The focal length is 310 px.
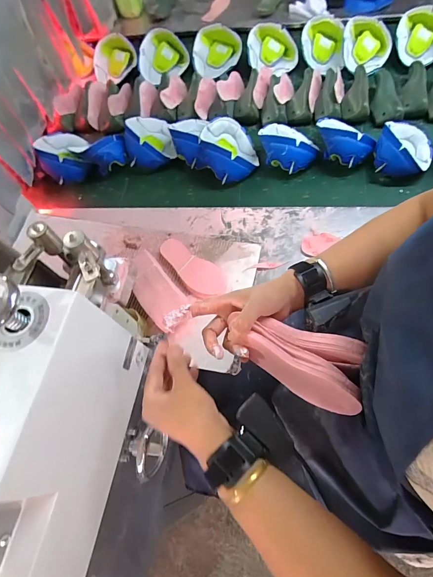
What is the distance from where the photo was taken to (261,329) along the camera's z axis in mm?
382

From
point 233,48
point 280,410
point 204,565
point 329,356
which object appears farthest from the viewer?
point 233,48

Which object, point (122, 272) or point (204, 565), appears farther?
point (204, 565)

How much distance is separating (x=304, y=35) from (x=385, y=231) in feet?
2.976

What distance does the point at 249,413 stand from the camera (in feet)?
1.022

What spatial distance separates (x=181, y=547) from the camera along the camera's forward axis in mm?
980

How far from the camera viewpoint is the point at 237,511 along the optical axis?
0.267 m

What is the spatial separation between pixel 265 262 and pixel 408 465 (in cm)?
49.7

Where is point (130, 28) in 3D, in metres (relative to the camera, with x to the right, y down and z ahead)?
(-0.300, -0.943, 1.328)

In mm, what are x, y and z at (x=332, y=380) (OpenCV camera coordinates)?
(142, 115, 350)

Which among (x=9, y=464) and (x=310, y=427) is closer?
(x=9, y=464)

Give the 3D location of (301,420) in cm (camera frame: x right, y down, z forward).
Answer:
(14.8, 23.0, 49.2)

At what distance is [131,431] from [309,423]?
0.954 feet

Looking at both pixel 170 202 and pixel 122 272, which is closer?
pixel 122 272

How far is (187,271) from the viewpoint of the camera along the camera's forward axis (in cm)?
66.2

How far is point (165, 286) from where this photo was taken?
2.006 feet

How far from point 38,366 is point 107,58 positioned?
1.203 meters

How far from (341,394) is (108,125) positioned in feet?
3.281

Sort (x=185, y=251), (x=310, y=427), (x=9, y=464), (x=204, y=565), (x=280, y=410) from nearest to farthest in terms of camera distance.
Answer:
(x=9, y=464)
(x=310, y=427)
(x=280, y=410)
(x=185, y=251)
(x=204, y=565)

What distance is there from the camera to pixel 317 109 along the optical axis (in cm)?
89.6

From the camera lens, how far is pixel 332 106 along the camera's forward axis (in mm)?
861

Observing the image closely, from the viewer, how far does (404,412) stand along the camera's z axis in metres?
0.212

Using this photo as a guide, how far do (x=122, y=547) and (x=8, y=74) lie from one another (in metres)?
0.999
